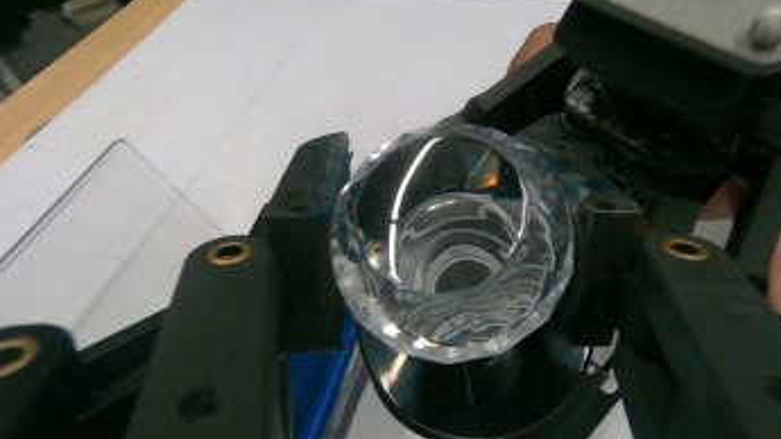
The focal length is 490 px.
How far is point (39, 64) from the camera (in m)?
1.68
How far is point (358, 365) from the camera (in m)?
0.24
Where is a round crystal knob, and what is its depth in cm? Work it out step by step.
Pixel: (451, 238)
Endpoints: (333, 245), (571, 245)
Span in pixels = 571 - 333 = 238 px
Physical span: about 4.1 cm
Distance from the camera = focal length * physical span / span in pixels = 490 * 4.1 / 238 = 8.4 cm
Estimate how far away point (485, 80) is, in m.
0.38
